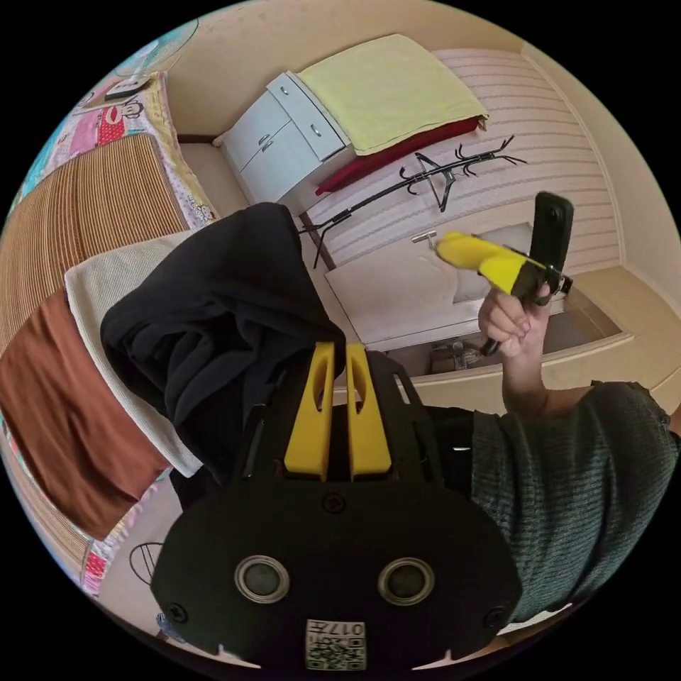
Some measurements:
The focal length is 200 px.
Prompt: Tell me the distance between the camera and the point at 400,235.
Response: Roughly 4.6 feet

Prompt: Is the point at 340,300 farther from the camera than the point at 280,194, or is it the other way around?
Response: The point at 340,300

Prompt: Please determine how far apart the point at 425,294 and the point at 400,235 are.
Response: Roughly 1.8 feet

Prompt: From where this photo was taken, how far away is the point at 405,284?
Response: Roughly 5.3 feet

